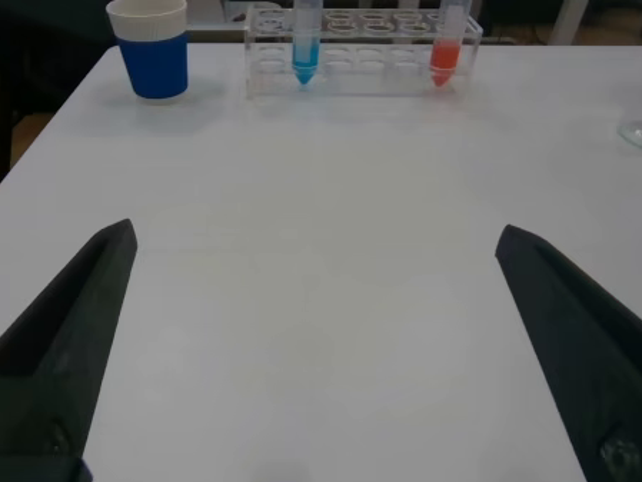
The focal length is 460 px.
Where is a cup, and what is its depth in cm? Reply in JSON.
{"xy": [146, 57], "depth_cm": 45.5}
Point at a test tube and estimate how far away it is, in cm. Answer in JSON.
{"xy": [302, 62], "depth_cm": 48.1}
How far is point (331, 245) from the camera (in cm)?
33.3
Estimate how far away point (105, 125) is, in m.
0.46
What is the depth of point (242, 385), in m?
0.25
